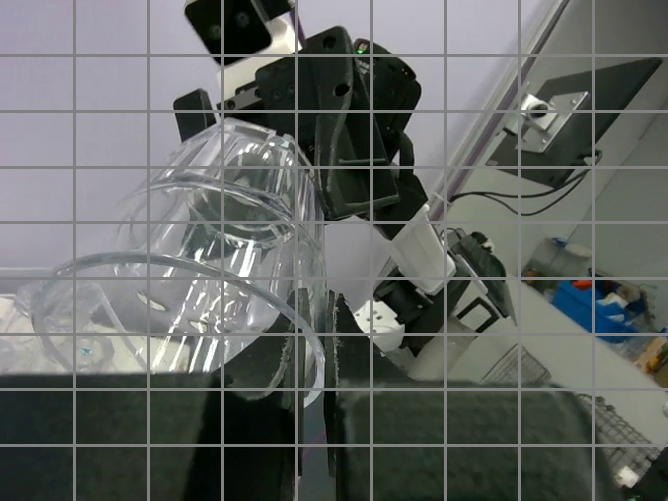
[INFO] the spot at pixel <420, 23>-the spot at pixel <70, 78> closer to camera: The spot at pixel <70, 78>.
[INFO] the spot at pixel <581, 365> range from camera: 209.3 cm.
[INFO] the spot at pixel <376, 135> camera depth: 22.1 cm.
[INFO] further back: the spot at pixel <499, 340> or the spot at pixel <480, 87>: The spot at pixel <499, 340>.
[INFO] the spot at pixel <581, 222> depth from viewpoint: 269.5 cm.
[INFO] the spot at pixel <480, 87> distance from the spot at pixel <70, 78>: 64.7 cm.
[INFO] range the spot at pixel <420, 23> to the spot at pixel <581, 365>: 206.2 cm.
